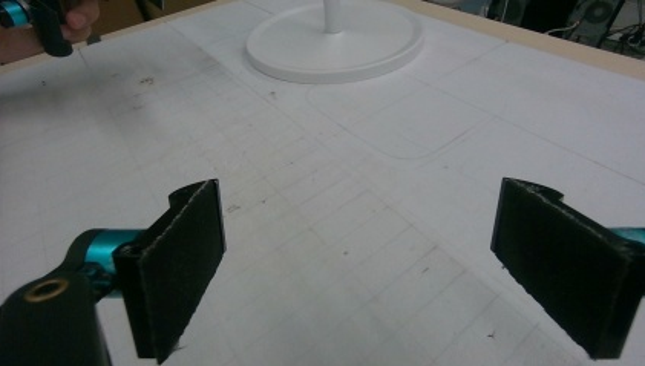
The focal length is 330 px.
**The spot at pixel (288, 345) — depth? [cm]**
15.8 cm

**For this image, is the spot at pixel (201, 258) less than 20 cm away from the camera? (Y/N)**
Y

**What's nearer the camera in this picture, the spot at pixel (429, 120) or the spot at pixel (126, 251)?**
The spot at pixel (126, 251)

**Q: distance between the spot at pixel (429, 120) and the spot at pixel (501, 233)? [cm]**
19.1 cm

